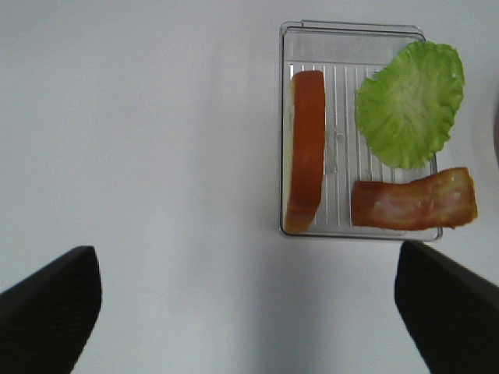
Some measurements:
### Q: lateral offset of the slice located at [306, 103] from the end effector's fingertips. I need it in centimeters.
right by 4.0 centimeters

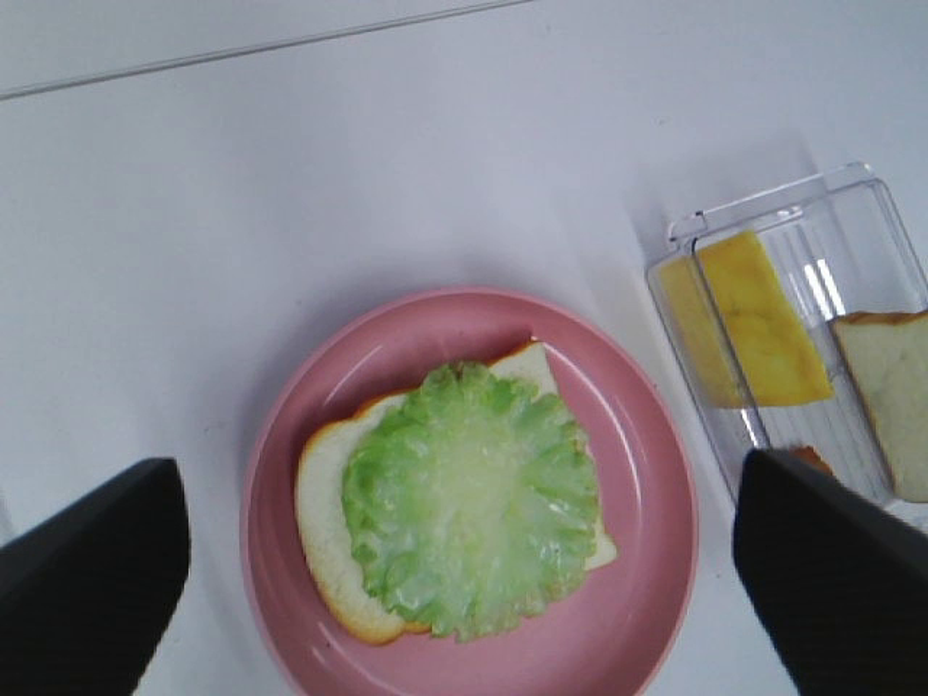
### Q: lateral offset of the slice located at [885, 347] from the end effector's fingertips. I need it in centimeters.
right by 23.3 centimeters

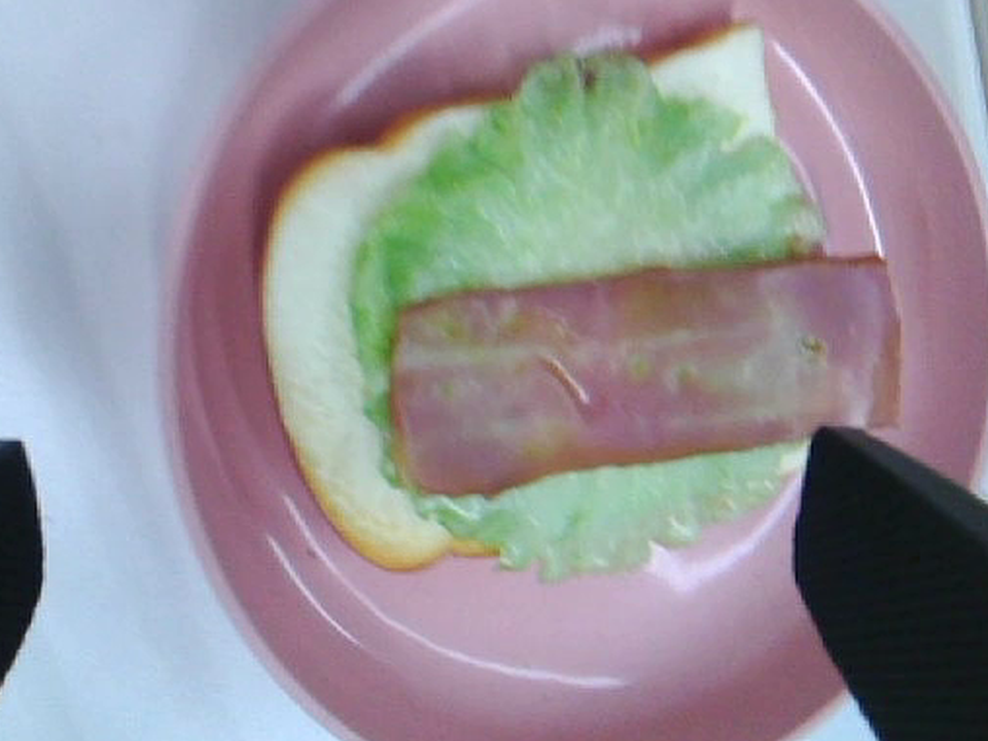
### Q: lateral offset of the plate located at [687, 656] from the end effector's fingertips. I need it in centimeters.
right by 7.2 centimeters

